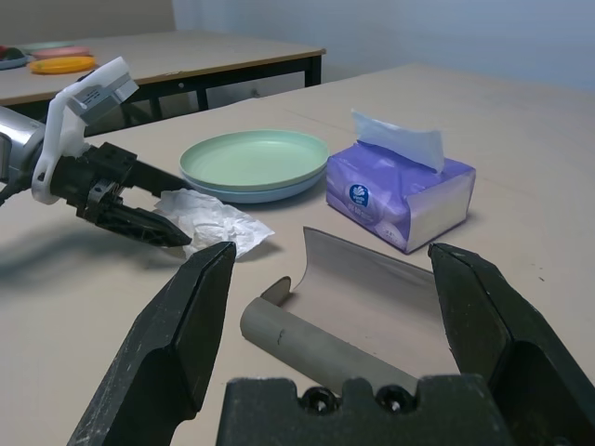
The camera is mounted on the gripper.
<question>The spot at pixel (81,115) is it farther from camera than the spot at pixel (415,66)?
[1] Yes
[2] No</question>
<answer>[2] No</answer>
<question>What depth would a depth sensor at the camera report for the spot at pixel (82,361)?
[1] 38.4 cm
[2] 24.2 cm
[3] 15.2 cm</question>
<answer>[2] 24.2 cm</answer>
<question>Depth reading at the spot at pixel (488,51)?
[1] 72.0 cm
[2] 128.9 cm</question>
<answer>[2] 128.9 cm</answer>
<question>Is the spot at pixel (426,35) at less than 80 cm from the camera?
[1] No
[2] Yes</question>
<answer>[1] No</answer>
